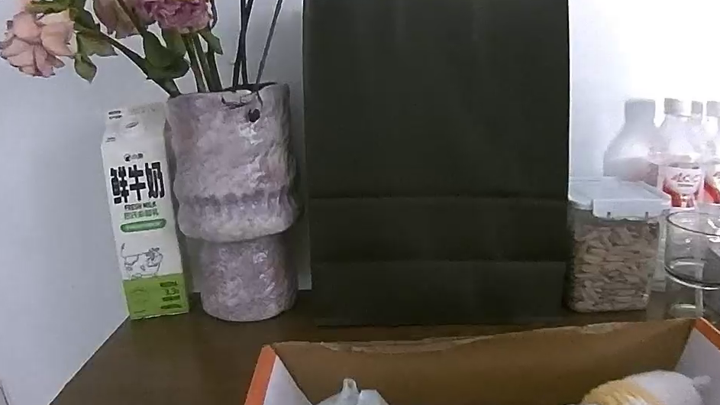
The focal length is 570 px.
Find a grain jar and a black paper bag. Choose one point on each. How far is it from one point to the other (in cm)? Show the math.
Grain jar: at (611, 248), depth ≈ 54.9 cm
Black paper bag: at (435, 153), depth ≈ 52.3 cm
Difference in the image plane ≈ 20.4 cm
Depth difference = 54.9 − 52.3 = 2.6 cm
Straight-line distance = √(difference in the image plane² + depth difference²) = √(20.4² + 2.6²) = 20.6 cm
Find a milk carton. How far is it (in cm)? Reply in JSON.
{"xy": [146, 215], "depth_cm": 57.0}
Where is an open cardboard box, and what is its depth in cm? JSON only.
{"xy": [485, 360], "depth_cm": 39.8}
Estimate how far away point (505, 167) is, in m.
0.520
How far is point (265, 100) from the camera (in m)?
0.516
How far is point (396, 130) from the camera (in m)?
0.519
